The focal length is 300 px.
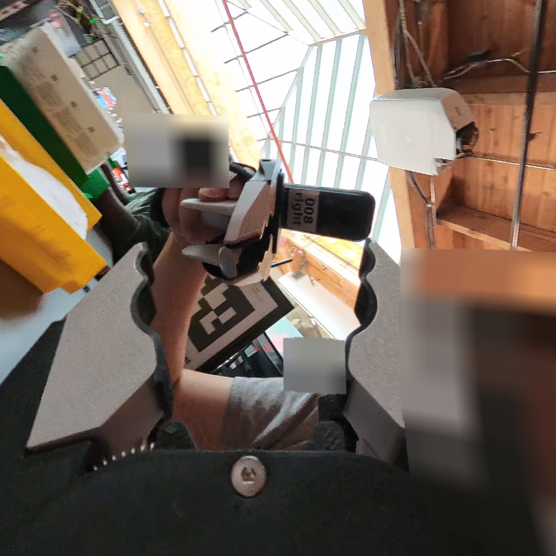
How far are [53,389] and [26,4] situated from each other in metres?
1.153

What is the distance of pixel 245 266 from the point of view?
169mm

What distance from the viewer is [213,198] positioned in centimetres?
19.1

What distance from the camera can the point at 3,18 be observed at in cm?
71.0

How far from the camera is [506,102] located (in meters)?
2.090

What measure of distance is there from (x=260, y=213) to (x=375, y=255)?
7.5cm

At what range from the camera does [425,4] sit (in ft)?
6.880

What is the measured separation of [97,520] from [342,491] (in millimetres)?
38

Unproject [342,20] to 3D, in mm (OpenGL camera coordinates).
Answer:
(939, 3882, -4430)

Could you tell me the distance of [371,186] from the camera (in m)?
4.876

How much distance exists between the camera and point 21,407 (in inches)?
2.45

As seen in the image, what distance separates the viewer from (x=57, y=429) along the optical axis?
2.33 inches

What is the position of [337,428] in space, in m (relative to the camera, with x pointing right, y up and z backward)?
(0.011, -0.030, -0.063)

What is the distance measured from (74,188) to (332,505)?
0.663m

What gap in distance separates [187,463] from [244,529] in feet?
0.044

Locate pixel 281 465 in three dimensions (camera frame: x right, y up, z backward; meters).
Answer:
(0.000, -0.032, -0.053)

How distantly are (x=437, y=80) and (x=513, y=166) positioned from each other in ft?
3.121

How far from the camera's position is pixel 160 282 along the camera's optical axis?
0.312 metres
